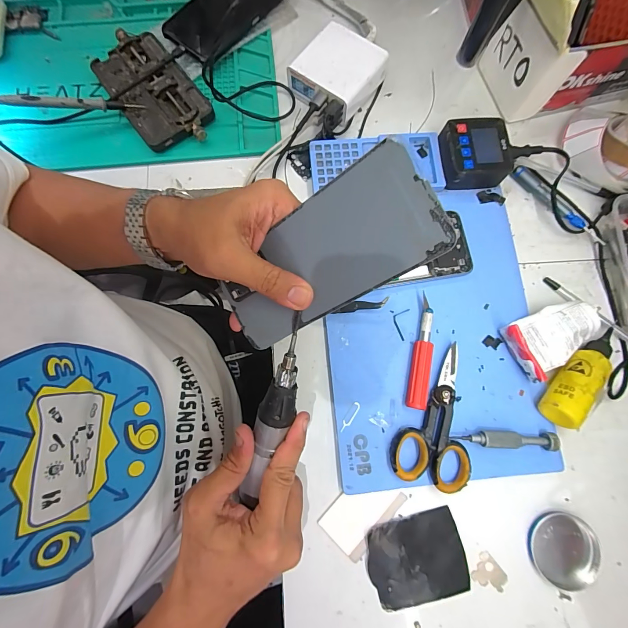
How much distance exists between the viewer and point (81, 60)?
16.37 inches

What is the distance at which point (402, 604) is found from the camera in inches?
12.10

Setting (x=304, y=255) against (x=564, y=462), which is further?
(x=564, y=462)

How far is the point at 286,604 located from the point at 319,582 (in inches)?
1.39

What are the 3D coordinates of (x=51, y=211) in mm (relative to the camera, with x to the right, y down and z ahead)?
(-229, -90, 287)

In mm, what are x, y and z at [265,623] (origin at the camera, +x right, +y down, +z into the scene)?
(-114, 724, 770)

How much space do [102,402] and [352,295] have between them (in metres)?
0.218

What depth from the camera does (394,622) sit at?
0.997 ft

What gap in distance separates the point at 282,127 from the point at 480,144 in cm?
23.5

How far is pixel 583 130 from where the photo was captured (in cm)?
38.8

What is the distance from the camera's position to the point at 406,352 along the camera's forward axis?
34.8 centimetres

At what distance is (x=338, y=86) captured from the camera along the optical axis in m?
0.380

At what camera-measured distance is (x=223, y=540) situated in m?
0.234

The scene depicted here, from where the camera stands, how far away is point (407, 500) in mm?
325

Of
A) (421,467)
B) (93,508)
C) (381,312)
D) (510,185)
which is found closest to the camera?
(93,508)

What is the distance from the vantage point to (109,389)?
0.886 ft

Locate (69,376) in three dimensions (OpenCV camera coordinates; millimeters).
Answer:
(-169, 43, 227)

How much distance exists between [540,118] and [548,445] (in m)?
0.403

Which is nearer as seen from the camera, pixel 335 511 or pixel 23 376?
pixel 23 376

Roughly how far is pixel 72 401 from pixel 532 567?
1.406ft

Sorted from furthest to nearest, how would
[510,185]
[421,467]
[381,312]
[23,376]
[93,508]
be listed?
[510,185] > [381,312] > [421,467] > [93,508] > [23,376]

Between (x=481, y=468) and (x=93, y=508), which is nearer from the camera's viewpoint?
(x=93, y=508)

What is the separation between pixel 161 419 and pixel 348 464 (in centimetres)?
17.9
